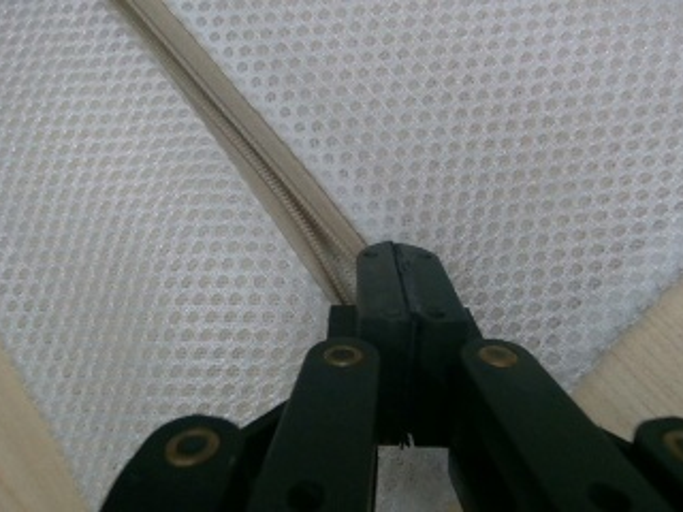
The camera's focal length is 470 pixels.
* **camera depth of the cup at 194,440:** cup not found
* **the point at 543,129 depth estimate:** 11.3 cm
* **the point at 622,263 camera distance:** 10.6 cm
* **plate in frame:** NO
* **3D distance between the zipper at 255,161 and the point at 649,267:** 9.9 cm
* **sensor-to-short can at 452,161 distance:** short can not visible
